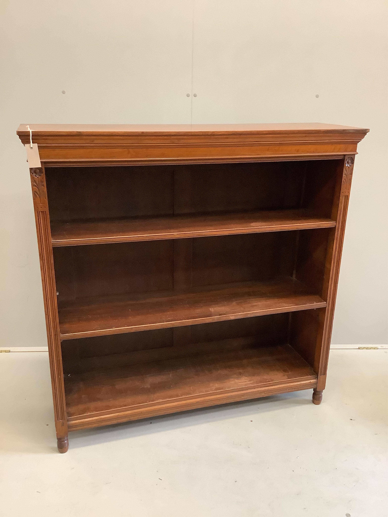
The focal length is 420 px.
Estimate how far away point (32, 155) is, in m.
1.472
